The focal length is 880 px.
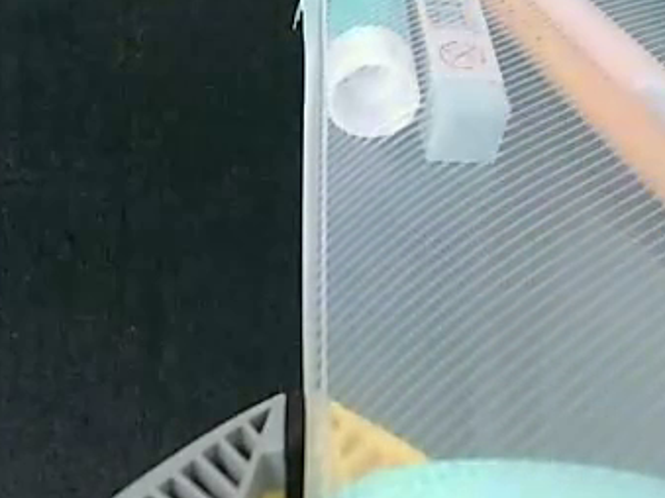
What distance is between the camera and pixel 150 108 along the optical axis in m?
0.27

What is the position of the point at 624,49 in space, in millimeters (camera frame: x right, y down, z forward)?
(74, -50, 224)

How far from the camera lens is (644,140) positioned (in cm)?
20.9

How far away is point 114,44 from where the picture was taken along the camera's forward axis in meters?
0.27

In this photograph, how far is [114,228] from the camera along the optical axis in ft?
0.89

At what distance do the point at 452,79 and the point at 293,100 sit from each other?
0.07 m

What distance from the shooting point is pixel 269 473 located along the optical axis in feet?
0.39

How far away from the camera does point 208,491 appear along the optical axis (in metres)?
0.11

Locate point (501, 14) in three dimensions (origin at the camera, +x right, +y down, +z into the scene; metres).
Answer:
(0.045, -0.063, 0.240)

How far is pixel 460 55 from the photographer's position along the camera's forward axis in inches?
8.63

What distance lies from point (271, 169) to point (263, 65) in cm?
3.1

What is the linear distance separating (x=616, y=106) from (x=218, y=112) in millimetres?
115

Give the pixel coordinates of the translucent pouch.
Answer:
(577, 275)

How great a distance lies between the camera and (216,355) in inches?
10.64

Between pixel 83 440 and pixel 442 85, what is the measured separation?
15.5cm
